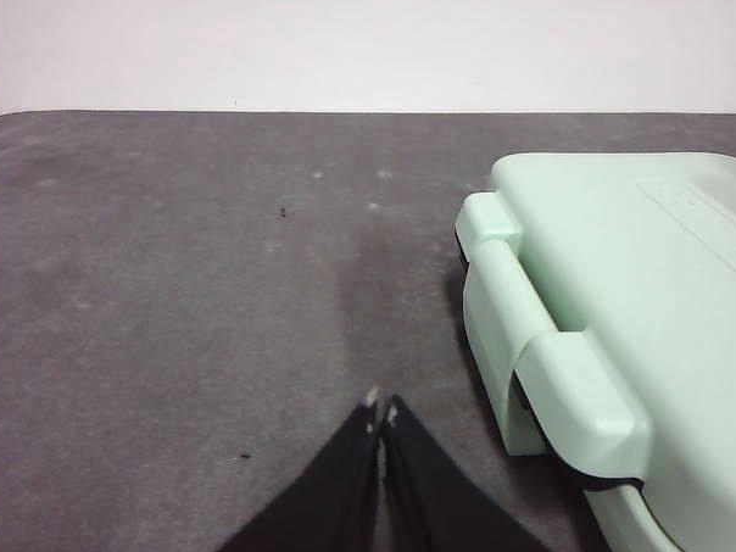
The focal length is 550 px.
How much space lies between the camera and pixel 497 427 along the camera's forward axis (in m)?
0.27

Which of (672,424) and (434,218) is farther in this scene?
(434,218)

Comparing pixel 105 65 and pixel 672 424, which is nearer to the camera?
pixel 672 424

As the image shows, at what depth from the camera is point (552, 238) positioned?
0.832 feet

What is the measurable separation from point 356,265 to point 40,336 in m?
0.20

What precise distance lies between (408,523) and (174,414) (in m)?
0.22

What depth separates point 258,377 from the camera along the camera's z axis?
11.65 inches

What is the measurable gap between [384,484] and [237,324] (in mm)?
232

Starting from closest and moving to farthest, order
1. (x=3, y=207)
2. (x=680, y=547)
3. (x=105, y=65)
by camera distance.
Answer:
(x=680, y=547)
(x=3, y=207)
(x=105, y=65)

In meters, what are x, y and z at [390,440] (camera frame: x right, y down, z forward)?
(0.004, 0.029, 0.097)

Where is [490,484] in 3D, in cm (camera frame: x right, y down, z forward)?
(5.4, 9.2, 24.2)

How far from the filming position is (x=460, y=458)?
0.25 metres

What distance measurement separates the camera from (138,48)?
64.0cm

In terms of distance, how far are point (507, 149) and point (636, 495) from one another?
0.48 metres

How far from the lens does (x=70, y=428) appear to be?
265 mm

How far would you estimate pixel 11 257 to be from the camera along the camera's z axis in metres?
0.39

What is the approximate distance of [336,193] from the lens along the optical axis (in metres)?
0.49

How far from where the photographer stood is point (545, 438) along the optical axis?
18.8 cm

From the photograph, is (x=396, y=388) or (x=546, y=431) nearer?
(x=546, y=431)

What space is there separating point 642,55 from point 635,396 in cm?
66.5

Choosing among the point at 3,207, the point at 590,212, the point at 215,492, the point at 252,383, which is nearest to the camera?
the point at 215,492

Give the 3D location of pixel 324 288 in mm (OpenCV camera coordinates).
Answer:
(-29, 8, 367)

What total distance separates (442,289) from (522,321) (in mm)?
150
